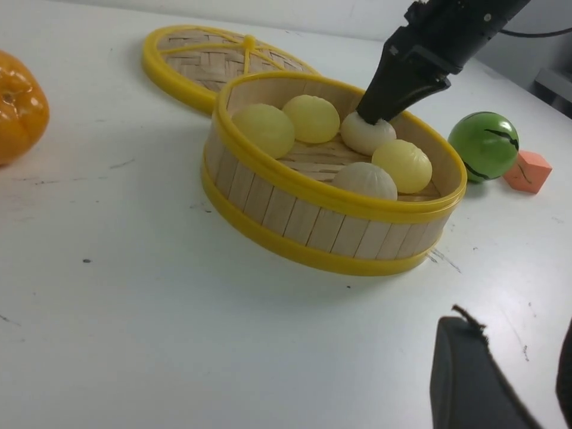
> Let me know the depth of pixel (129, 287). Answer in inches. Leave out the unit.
13.1
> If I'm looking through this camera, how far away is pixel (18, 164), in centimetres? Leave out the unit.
40.1
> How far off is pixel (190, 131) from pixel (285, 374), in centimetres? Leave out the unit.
28.0
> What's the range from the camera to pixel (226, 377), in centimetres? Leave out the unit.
29.9
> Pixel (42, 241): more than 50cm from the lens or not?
nope
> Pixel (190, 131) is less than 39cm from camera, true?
nope
